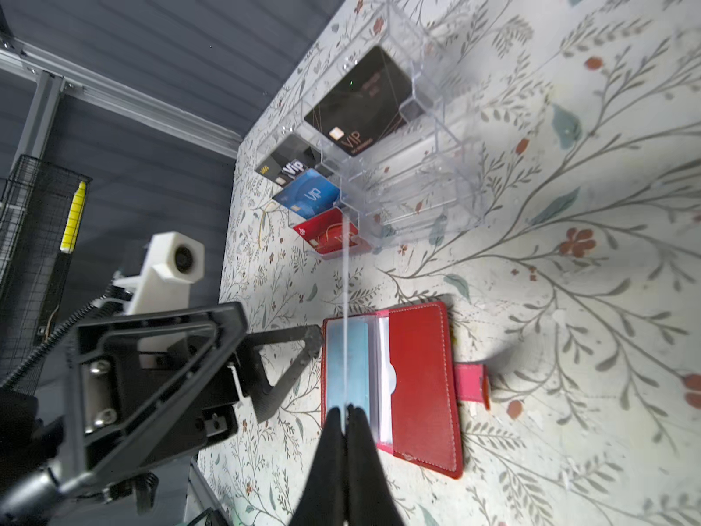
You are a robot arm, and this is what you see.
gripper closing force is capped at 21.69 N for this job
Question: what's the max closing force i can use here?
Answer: 21.69 N

Question: Checking: how far is pixel [685, 298] from my camera right now? Report lengths in inches. Tell me briefly.
Answer: Somewhere near 5.0 inches.

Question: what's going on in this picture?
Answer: a robot workspace with a clear holder of cards and an open wallet-like case lying on a surface with a leafy floral print, with dark gripper parts in the foreground.

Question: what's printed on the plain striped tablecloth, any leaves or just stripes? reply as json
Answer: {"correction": "the surface isn't striped, it has a floral print", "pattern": "leaves, branches and small flowers"}

